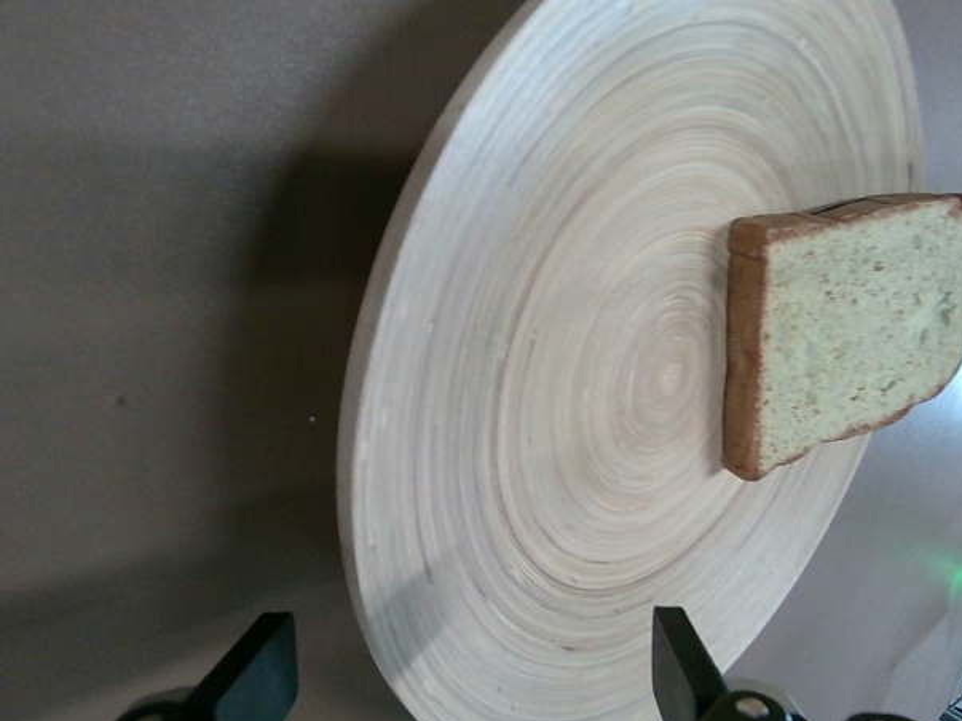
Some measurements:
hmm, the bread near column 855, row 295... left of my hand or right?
Right, no doubt.
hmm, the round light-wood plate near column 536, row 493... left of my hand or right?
Right, no doubt.
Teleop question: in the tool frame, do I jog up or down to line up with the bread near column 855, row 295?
Go up.
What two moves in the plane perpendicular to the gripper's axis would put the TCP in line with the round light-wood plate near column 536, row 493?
Go 1.8 cm right and 2.2 cm up.
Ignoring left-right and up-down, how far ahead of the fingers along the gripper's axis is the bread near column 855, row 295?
10.9 cm forward.
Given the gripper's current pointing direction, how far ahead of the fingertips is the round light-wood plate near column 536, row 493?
Approx. 5.3 cm.
